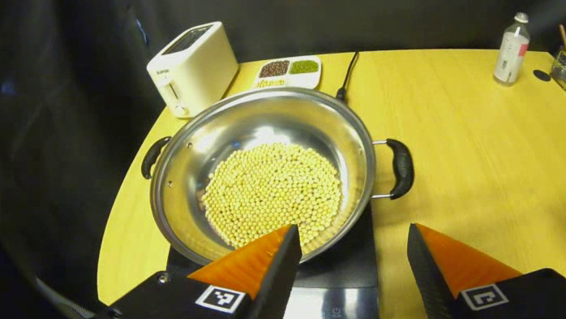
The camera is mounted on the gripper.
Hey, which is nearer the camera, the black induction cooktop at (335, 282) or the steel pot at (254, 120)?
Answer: the black induction cooktop
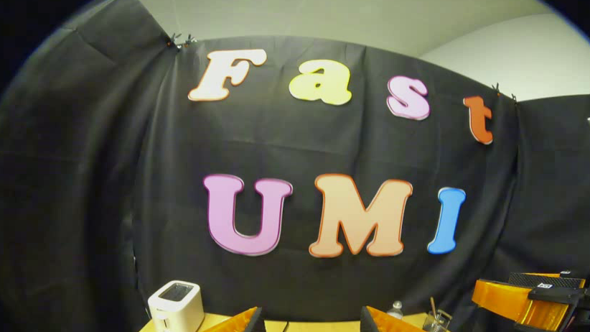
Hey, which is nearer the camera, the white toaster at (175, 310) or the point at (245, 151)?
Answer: the white toaster at (175, 310)
